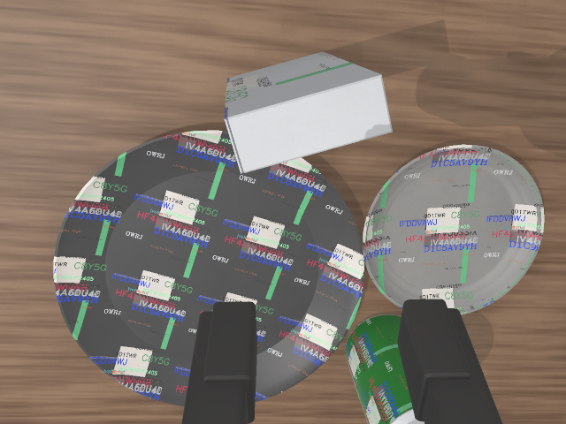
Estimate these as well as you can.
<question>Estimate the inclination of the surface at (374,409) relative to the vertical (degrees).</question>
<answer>0</answer>
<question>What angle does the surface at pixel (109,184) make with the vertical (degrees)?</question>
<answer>64</answer>
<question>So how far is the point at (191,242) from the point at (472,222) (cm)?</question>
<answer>22.2</answer>
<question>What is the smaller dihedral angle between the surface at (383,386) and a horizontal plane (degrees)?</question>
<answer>90</answer>
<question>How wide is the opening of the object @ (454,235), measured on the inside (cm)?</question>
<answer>14.0</answer>
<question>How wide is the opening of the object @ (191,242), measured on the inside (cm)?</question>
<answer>22.9</answer>
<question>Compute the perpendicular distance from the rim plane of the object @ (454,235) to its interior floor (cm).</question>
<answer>1.0</answer>
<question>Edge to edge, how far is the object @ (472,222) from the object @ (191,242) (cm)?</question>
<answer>0.5</answer>
